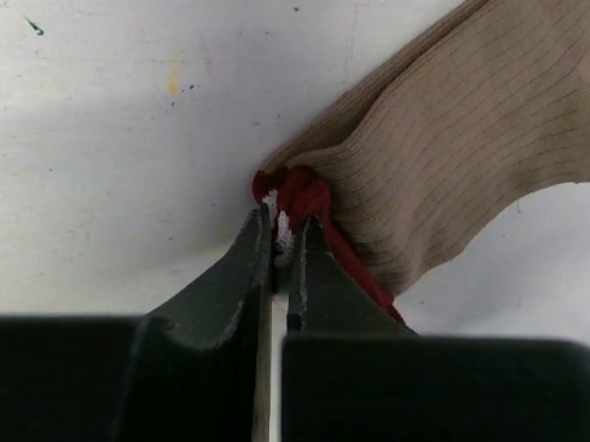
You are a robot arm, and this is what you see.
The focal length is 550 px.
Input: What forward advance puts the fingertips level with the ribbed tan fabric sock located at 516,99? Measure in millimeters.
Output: The ribbed tan fabric sock located at 516,99: 45 millimeters.
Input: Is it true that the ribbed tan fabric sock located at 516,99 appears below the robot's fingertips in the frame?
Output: No.
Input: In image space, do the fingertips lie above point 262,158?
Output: No.
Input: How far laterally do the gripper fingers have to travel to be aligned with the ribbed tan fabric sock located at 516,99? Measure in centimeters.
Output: Close to 7.1 centimeters to the right.
